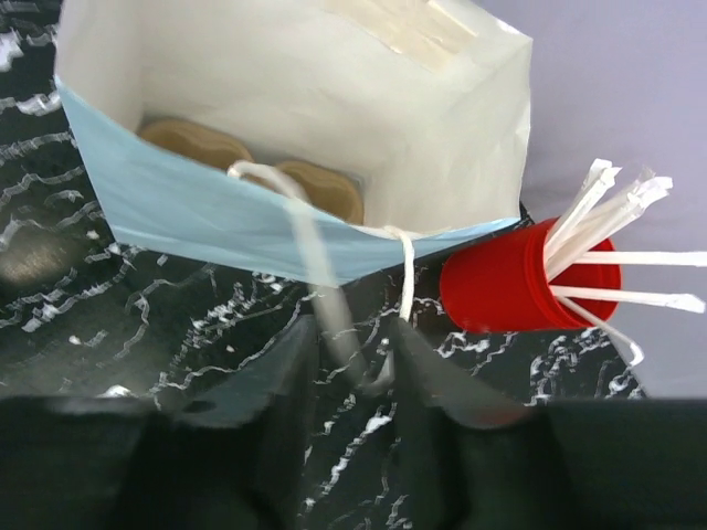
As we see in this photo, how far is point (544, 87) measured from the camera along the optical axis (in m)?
0.47

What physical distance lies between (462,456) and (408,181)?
0.982 ft

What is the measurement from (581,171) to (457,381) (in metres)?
0.49

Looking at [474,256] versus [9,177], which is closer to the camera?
[9,177]

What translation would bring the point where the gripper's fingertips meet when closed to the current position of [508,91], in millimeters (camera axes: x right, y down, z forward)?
(87, -121, 95)

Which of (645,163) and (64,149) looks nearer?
(64,149)

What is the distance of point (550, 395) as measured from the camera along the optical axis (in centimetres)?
55.4

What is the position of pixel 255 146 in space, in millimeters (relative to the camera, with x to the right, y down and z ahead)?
(-95, -115, 402)

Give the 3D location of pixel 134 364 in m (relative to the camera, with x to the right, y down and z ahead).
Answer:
(-0.193, 0.082, 0.371)

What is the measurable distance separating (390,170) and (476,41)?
0.15 meters

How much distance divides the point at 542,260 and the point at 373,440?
9.67 inches

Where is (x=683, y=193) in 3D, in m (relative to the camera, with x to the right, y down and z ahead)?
(0.330, -0.077, 0.433)

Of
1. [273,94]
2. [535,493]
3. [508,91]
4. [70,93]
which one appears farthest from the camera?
[273,94]

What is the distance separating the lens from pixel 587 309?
41.5 cm

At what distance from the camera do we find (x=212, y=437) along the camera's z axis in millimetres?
61

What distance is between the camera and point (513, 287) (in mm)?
408

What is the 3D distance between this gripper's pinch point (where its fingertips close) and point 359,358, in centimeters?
31.5

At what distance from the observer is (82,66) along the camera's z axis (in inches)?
7.29

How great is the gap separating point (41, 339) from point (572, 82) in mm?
551

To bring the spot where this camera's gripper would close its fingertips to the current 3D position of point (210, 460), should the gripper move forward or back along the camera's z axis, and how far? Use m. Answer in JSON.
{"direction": "back", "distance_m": 0.089}

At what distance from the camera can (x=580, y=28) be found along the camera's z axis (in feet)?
1.35

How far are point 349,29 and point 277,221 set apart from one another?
5.56 inches

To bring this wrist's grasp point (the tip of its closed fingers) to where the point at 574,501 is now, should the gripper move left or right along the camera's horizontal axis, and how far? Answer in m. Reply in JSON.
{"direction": "right", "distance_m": 0.024}

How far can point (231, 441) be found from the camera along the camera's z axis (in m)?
0.07

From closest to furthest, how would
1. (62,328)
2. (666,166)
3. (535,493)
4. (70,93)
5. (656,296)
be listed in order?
(535,493) < (70,93) < (62,328) < (656,296) < (666,166)

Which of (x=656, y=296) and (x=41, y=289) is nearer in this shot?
(x=41, y=289)

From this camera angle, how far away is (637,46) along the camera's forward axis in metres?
0.39
